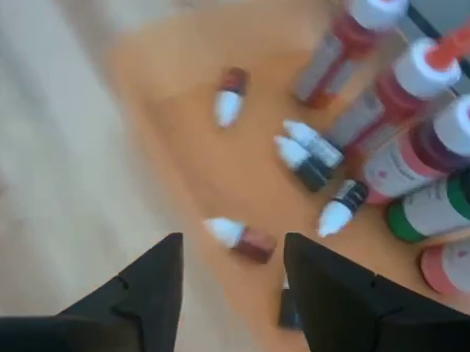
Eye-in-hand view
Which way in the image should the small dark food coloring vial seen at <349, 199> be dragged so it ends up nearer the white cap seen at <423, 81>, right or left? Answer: Right
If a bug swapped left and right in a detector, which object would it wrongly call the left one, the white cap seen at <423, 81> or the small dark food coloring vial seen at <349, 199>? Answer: The white cap
